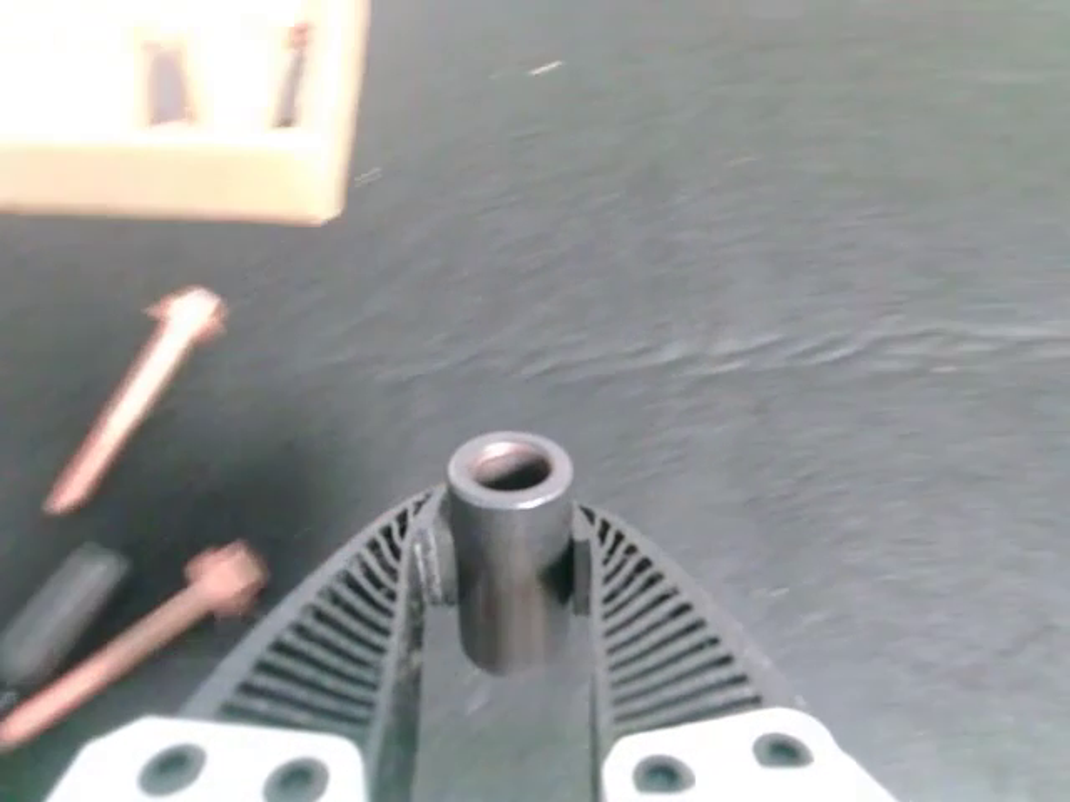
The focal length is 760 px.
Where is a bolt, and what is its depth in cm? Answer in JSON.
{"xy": [191, 316], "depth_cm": 25.0}
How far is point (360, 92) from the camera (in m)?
0.30
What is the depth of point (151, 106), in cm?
28.9
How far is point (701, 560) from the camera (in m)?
0.23
